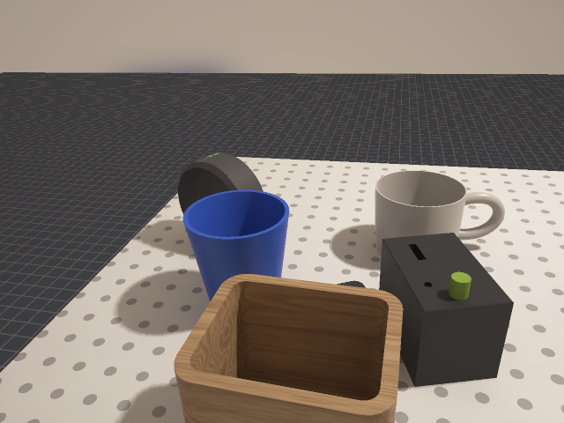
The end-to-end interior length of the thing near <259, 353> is 8.3 cm.
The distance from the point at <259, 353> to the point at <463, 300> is 12.3 cm.
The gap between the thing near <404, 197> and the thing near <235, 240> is 9.0 cm.
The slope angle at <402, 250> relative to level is 0 deg.
